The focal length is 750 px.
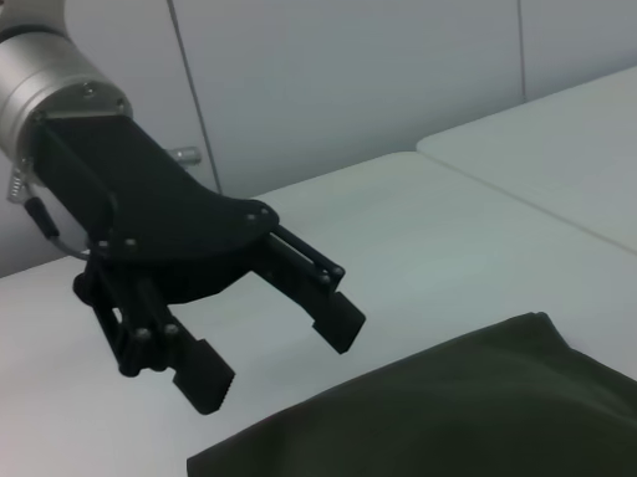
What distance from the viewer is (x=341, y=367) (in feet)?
1.58

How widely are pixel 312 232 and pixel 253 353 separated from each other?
7.42 inches

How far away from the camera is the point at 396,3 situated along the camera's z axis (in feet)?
2.72

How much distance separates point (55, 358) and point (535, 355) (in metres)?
0.34

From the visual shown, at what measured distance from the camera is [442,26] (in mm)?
858

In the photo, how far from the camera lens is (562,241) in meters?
0.57

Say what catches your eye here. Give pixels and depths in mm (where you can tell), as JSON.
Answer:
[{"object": "plain pale wall", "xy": [358, 37], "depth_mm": 833}, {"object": "shirt", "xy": [484, 435]}]

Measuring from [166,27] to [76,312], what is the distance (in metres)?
0.31

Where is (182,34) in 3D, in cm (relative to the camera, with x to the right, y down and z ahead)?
(-13.7, -20.6, 77.0)

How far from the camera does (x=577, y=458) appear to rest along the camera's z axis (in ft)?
1.19

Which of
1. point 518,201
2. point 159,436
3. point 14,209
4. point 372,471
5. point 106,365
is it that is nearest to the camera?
point 372,471

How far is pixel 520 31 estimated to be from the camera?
0.89 meters

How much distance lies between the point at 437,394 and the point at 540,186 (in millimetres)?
315

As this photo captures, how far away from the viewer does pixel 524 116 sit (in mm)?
859

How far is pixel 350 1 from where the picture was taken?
812 mm

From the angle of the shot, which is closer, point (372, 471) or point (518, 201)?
point (372, 471)

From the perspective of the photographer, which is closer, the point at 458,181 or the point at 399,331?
the point at 399,331

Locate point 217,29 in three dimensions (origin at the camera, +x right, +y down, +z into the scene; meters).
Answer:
(-0.103, -0.215, 0.781)
